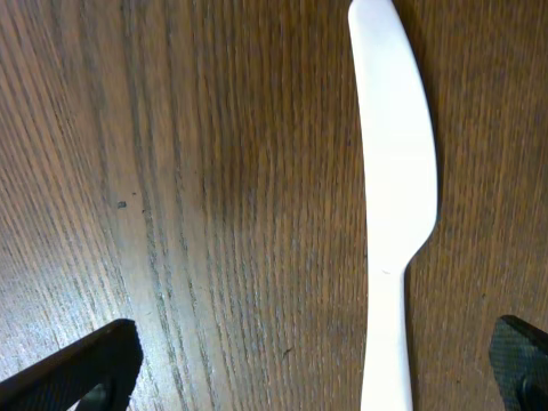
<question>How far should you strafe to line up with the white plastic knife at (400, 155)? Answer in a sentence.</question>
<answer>The left-right offset of the white plastic knife at (400, 155) with respect to the end effector is 26 mm to the right.</answer>
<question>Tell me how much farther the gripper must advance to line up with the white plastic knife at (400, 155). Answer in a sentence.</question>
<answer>Measured along the approach axis, the fingertips are short of the white plastic knife at (400, 155) by 38 mm.</answer>
